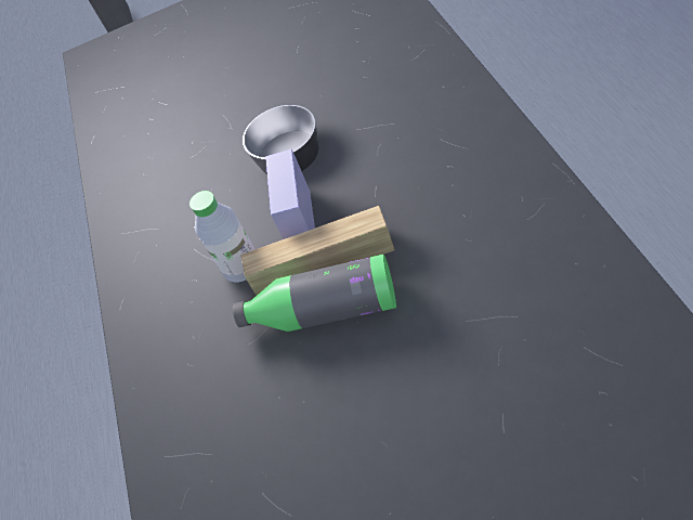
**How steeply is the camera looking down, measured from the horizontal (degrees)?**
50°

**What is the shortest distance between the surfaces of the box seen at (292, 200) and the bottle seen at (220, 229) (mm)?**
43 mm

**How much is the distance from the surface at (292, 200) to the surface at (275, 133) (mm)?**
237 mm

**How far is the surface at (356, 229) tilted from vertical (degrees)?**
89°

